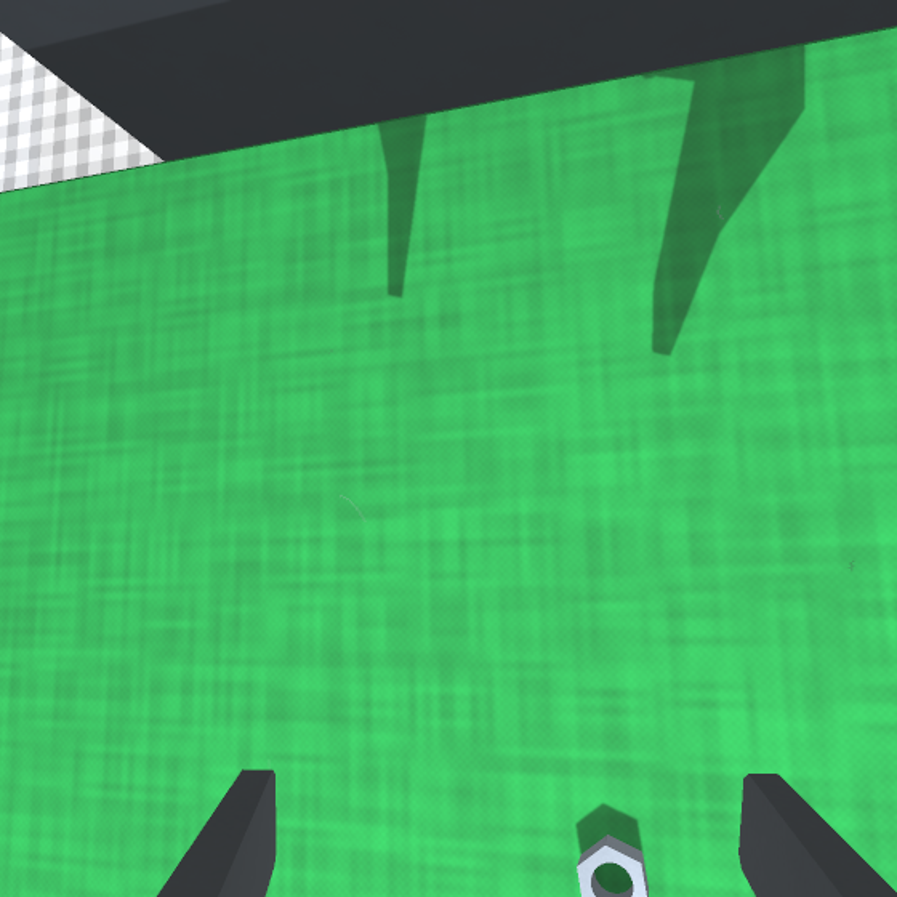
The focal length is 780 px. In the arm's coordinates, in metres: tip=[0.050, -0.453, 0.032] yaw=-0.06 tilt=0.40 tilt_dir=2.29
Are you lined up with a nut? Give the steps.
Nut: pixel (617, 856)
Spot straight below the gripper: (588, 692)
Error right in the image ≈ 0.007 m
Error up in the image ≈ -0.038 m
Image right, in the arm's axes = (cos(yaw), sin(yaw)) = (cos(-0.06), sin(-0.06)) = (0.998, -0.060)
Image up, in the arm's axes = (-sin(yaw), cos(yaw)) = (0.060, 0.998)
Move = error right × image right + error up × image up = 0.007 × (0.998, -0.060) + (-0.038) × (0.060, 0.998) = (0.005, -0.038) m
Goal = tip + move = (0.050, -0.453) + (0.005, -0.038) = (0.055, -0.491) m
Length of the move = √(0.005² + (-0.038)²) = 0.038 m
Lined up (within 0.02 m)? 0.038 ≥ 0.02, so no
